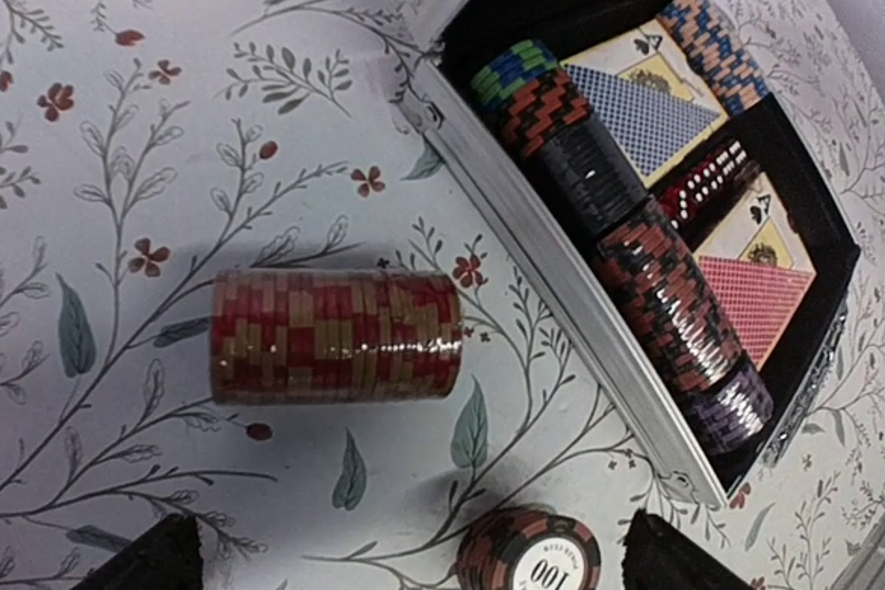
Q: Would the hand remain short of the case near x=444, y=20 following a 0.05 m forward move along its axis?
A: yes
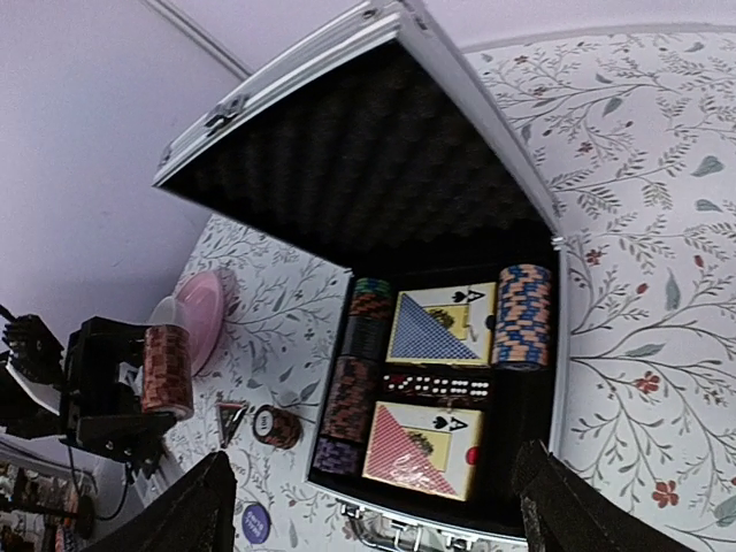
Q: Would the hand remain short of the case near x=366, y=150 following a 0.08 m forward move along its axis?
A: yes
